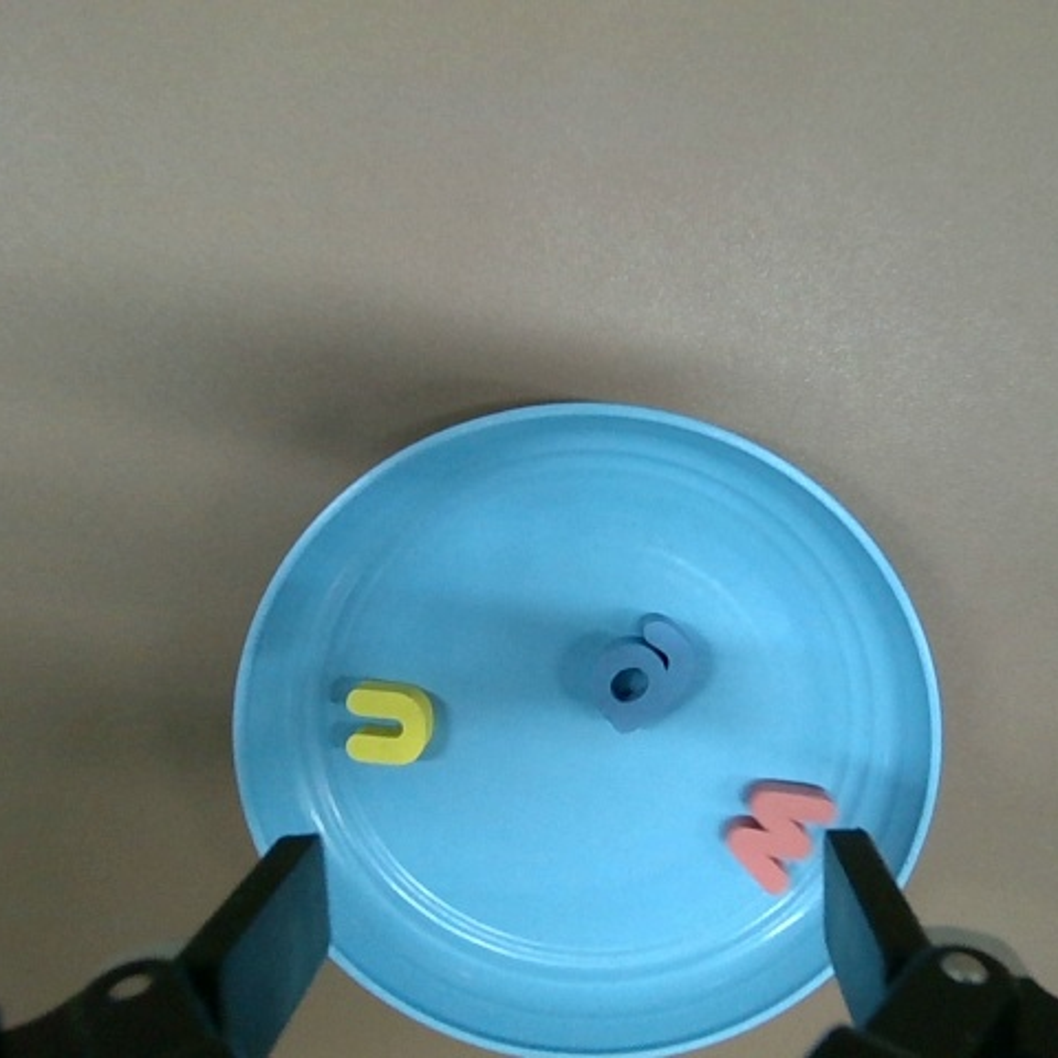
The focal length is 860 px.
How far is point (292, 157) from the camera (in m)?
0.232
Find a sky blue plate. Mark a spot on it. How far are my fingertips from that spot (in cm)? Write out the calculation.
Where the fingertips would meet: at (576, 843), depth ~ 16.4 cm
Sky blue plate: at (543, 893), depth ~ 26.4 cm
Forward = object depth - fingertip depth = 26.4 - 16.4 = 10.0 cm
Right of the fingertips ~ -1.7 cm
Down from the fingertips ~ 5.3 cm
Distance = sqrt(forward**2 + right**2 + down**2) = sqrt(10.0**2 + (-1.7)**2 + 5.3**2) = 11.4 cm
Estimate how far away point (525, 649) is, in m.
0.252
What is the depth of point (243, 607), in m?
0.255
